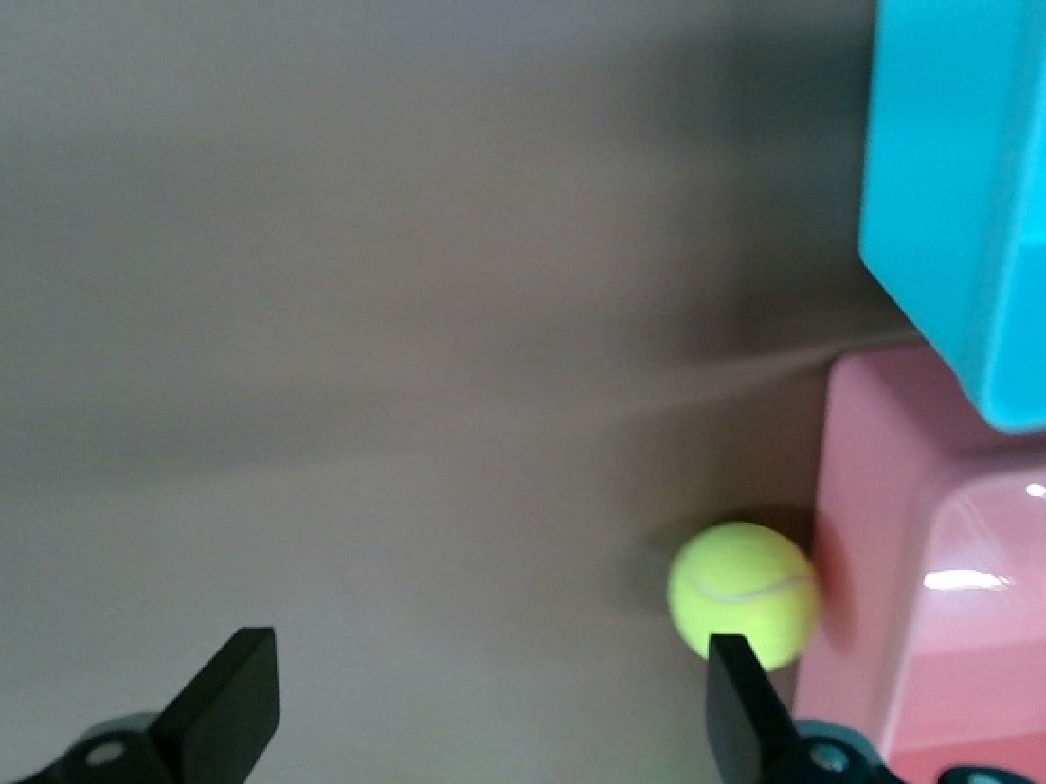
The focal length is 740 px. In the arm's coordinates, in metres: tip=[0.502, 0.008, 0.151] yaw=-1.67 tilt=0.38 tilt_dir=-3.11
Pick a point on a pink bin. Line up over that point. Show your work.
Pink bin: at (982, 639)
Spot straight below the gripper: (493, 346)
Gap right in the picture ≈ 0.274 m
Gap up in the picture ≈ -0.206 m
Picture right, in the arm's axes = (cos(yaw), sin(yaw)) = (cos(-1.67), sin(-1.67)) = (-0.099, -0.995)
Picture up, in the arm's axes = (-sin(yaw), cos(yaw)) = (0.995, -0.099)
Move = gap right * picture right + gap up * picture up = 0.274 * (-0.099, -0.995) + (-0.206) * (0.995, -0.099) = (-0.232, -0.252) m
Goal = tip + move = (0.502, 0.008) + (-0.232, -0.252) = (0.270, -0.244) m
Distance to move = sqrt((-0.232)^2 + (-0.252)^2) = 0.343 m
Lined up to begin with (within 0.02 m)? 0.343 >= 0.02, so no
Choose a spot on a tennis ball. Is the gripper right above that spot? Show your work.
Tennis ball: at (741, 578)
Spot straight below the gripper: (493, 346)
Gap right in the picture ≈ 0.108 m
Gap up in the picture ≈ -0.110 m
Picture right, in the arm's axes = (cos(yaw), sin(yaw)) = (cos(-1.67), sin(-1.67)) = (-0.099, -0.995)
Picture up, in the arm's axes = (-sin(yaw), cos(yaw)) = (0.995, -0.099)
Move = gap right * picture right + gap up * picture up = 0.108 * (-0.099, -0.995) + (-0.110) * (0.995, -0.099) = (-0.120, -0.097) m
Goal = tip + move = (0.502, 0.008) + (-0.120, -0.097) = (0.382, -0.089) m
Distance to move = sqrt((-0.120)^2 + (-0.097)^2) = 0.154 m
Lined up (within 0.02 m)? 0.154 >= 0.02, so no
